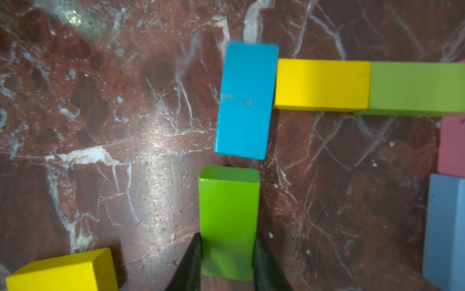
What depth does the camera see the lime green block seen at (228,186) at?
Roughly 0.076 meters.

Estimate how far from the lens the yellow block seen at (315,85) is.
Maybe 0.091 meters.

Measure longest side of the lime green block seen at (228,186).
It's about 0.061 meters long.

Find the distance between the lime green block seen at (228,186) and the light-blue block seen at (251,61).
Around 0.064 meters.

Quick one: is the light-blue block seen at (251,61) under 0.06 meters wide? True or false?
true

